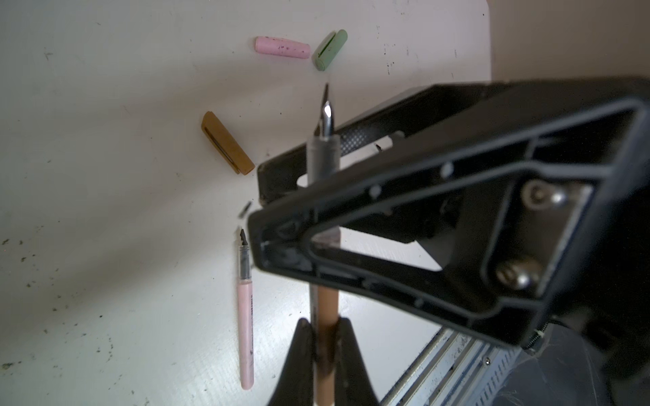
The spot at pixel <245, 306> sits 19.2cm from the camera.
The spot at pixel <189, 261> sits 18.5cm from the camera.
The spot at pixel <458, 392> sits 29.1cm from the camera.
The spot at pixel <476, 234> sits 6.4cm from the camera.
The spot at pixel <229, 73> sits 21.7cm from the camera.
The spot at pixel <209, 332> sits 18.6cm from the camera.
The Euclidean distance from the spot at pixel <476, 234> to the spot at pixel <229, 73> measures 23.8cm.
